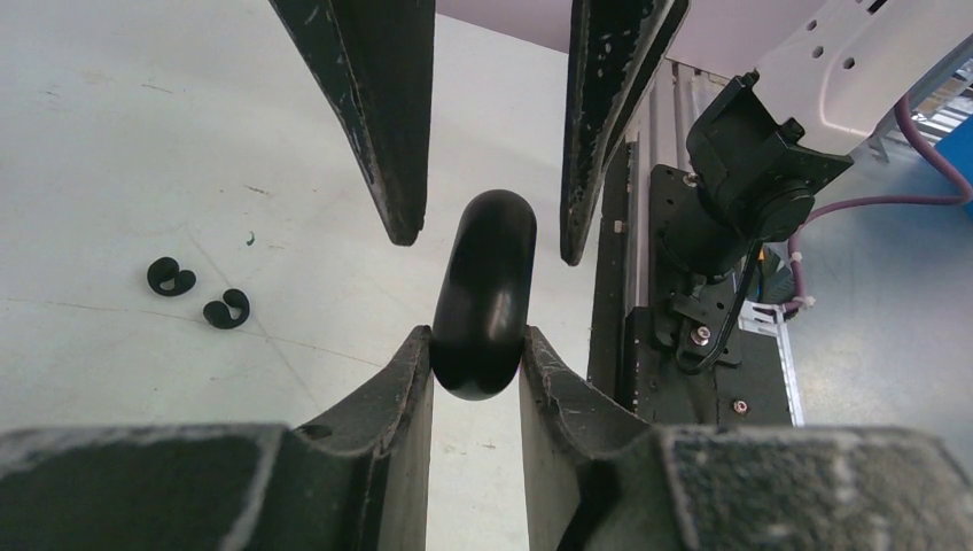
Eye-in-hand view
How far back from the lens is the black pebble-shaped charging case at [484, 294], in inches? About 4.9 inches
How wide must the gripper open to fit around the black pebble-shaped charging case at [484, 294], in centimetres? About 2.4 centimetres
